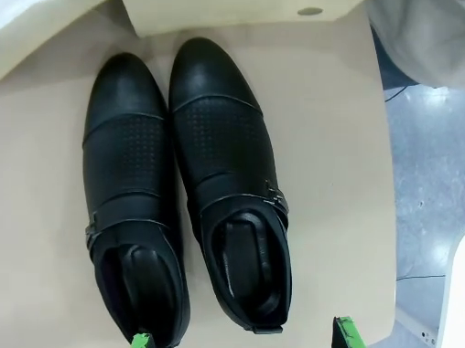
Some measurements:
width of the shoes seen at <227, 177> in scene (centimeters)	7.8
